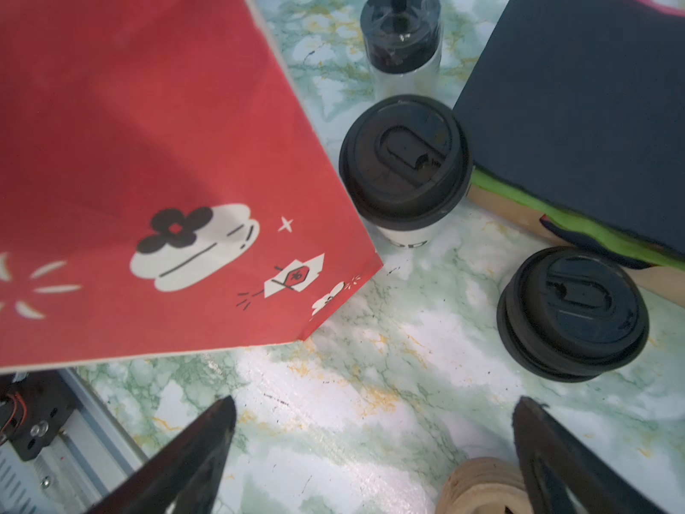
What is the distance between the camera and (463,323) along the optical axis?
25.5cm

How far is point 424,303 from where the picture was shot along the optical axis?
0.878ft

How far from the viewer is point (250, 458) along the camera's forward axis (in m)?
0.286

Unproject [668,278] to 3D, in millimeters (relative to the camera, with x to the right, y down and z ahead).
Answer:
(237, 15, 185)

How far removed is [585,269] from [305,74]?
0.361 m

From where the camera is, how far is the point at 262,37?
0.067 meters

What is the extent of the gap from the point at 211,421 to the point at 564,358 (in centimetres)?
21.3

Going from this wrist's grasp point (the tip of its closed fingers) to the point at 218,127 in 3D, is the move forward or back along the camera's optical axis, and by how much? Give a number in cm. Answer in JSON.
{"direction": "back", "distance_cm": 1.9}

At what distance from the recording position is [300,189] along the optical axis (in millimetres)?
115

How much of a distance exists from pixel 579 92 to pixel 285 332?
292mm

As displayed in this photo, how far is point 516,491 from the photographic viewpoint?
0.159 meters

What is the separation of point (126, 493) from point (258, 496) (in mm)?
271

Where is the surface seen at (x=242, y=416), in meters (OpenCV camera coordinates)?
(-0.095, 0.146, 0.296)

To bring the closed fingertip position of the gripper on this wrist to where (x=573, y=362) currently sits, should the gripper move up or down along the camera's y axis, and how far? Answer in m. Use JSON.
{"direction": "down", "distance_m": 0.019}

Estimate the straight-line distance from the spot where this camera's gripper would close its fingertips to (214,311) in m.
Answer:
0.084

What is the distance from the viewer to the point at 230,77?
2.72 inches

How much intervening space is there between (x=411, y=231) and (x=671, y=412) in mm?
246

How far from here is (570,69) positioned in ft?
0.687

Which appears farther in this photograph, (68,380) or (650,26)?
(68,380)

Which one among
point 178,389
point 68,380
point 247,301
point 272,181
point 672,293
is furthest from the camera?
point 68,380

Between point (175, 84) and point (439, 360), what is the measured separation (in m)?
0.258

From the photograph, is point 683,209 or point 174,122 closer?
point 174,122

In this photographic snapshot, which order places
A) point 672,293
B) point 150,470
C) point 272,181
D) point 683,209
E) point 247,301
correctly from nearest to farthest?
point 150,470 < point 272,181 < point 247,301 < point 683,209 < point 672,293

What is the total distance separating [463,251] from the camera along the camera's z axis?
0.267m

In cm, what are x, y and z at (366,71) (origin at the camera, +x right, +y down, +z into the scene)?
(3.1, -21.1, 34.1)

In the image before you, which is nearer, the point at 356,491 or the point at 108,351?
the point at 108,351

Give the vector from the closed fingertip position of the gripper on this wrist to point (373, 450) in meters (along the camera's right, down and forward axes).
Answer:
(0.019, 0.112, 0.161)
